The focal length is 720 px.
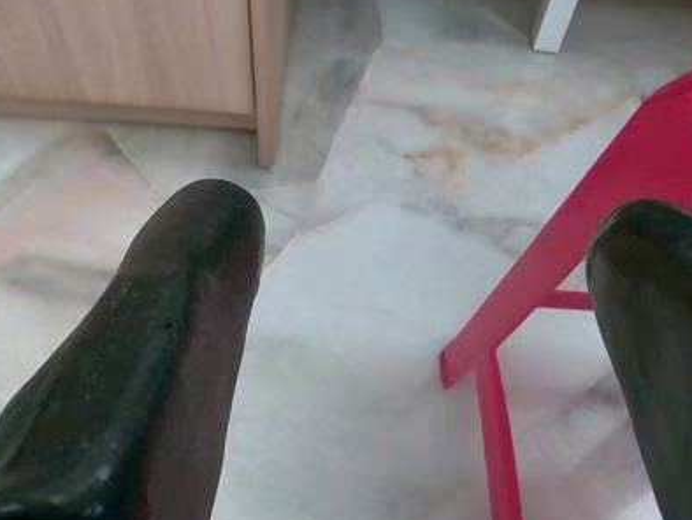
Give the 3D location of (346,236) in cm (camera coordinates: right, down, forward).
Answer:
(0.2, -2.8, 80.8)

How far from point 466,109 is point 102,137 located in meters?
0.46

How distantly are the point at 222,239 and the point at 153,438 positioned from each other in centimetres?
3.3

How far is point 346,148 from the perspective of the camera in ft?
2.88

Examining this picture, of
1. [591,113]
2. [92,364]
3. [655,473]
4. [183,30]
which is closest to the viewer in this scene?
[92,364]

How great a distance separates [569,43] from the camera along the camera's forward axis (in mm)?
1021

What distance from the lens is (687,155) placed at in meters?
0.34

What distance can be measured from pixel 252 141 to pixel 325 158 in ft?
0.30

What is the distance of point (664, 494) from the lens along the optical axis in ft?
0.28

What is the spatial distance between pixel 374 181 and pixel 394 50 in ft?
0.78

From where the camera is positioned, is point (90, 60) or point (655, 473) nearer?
point (655, 473)

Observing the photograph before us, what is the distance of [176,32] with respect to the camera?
0.68m

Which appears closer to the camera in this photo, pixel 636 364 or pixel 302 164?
pixel 636 364

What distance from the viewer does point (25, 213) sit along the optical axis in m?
0.79

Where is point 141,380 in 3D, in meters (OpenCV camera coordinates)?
(-0.017, 0.010, 0.063)

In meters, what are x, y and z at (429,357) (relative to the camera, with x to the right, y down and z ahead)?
(0.085, 0.098, 0.734)

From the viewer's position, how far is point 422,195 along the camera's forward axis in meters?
0.85

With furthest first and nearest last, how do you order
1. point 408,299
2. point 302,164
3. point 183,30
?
point 302,164 → point 408,299 → point 183,30

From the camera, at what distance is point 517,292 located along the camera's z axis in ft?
1.79

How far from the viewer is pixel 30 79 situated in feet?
2.44

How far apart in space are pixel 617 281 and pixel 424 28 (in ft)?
3.22

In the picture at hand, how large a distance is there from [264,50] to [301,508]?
43.0 cm

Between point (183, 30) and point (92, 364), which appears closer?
point (92, 364)
